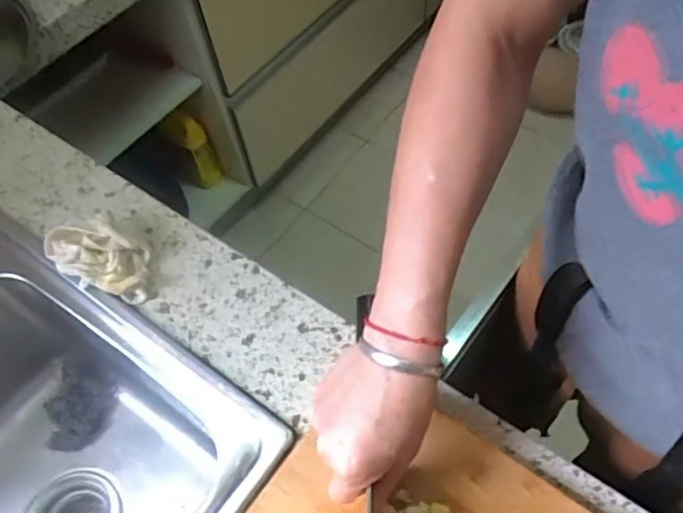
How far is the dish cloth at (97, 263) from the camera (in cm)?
58.3
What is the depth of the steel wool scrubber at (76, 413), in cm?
72.3
